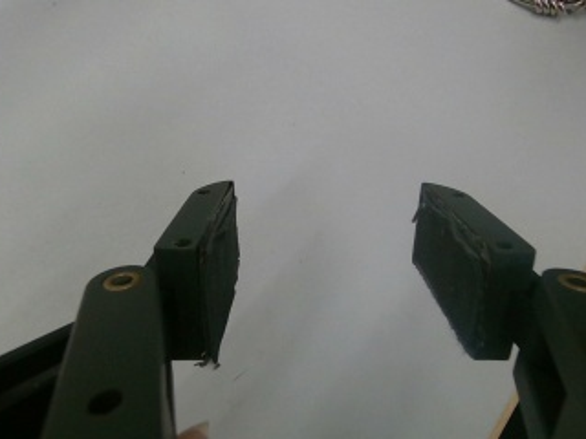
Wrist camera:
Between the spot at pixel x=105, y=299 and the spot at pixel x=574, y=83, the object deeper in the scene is the spot at pixel x=574, y=83.
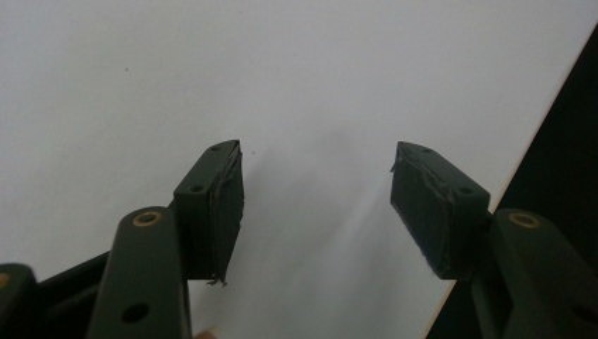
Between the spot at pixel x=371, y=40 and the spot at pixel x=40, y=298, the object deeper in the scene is the spot at pixel x=371, y=40.
